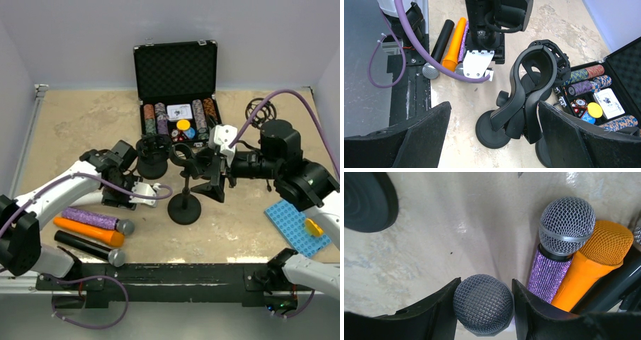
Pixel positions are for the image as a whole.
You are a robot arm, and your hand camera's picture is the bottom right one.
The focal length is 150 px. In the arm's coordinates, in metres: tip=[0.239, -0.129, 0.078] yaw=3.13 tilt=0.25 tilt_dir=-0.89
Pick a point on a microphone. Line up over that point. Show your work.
Microphone: at (483, 304)
Going straight down, the gripper lands at: (486, 282)
Gap right in the image ≈ 0.005 m
Gap up in the image ≈ 0.020 m (measured in the arm's xy plane; from this camera angle, the point appears below the landing spot)
Image right, in the arm's axes = (cos(yaw), sin(yaw)) = (cos(3.13), sin(3.13)) = (-1.000, 0.012)
Image up, in the arm's axes = (-sin(yaw), cos(yaw)) = (-0.012, -1.000)
Move = gap right × image right + gap up × image up = 0.005 × (-1.000, 0.012) + 0.020 × (-0.012, -1.000) = (-0.005, -0.020) m
New position = tip + move = (0.239, -0.129) + (-0.005, -0.020) = (0.234, -0.149) m
Distance to move = √((-0.005)² + (-0.020)²) = 0.021 m
Already lined up (within 0.02 m)? 0.021 ≥ 0.02, so no
